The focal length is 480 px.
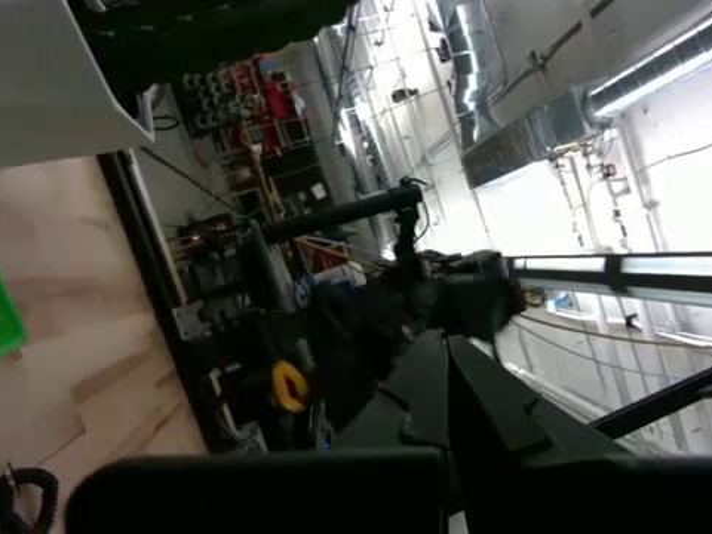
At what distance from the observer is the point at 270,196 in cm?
452.5

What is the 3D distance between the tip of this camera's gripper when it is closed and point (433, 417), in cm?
4.2

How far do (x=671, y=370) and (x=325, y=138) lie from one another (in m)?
3.579

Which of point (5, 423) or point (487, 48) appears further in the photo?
point (487, 48)

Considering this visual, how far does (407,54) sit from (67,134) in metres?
4.938

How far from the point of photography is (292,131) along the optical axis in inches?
180.26

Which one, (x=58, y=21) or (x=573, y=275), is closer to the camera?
(x=58, y=21)

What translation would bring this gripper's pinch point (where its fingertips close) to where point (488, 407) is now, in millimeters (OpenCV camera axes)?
(-2, 1, -38)

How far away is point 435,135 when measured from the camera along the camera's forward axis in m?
4.839

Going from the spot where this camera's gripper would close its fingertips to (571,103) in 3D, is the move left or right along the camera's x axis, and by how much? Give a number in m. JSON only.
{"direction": "right", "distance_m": 1.259}

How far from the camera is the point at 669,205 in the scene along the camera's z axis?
2575mm

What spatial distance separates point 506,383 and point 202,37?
1.367 ft

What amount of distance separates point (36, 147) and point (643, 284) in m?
2.633

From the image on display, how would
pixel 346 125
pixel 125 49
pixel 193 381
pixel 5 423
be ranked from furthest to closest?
pixel 346 125
pixel 193 381
pixel 125 49
pixel 5 423

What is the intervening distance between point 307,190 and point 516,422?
4.625m

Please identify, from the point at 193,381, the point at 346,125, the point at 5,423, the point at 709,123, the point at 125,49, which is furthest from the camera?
the point at 346,125

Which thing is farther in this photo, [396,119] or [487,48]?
[396,119]

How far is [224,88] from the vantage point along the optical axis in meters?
4.426

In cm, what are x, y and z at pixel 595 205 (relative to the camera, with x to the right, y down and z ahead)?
(161.6, -41.7, 309.0)

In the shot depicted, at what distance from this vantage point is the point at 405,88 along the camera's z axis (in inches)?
192.34

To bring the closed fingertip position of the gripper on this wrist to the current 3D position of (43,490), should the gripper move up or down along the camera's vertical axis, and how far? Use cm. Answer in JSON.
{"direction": "down", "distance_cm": 11.6}

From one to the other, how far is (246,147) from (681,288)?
143.81 inches

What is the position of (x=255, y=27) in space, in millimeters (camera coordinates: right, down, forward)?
(-83, -201, 413)

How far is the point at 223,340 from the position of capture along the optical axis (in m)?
0.857

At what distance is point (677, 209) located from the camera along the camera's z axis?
8.295ft

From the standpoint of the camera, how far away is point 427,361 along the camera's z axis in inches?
3.46

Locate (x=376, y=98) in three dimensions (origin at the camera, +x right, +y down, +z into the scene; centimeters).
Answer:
(21.1, -169.7, 486.0)
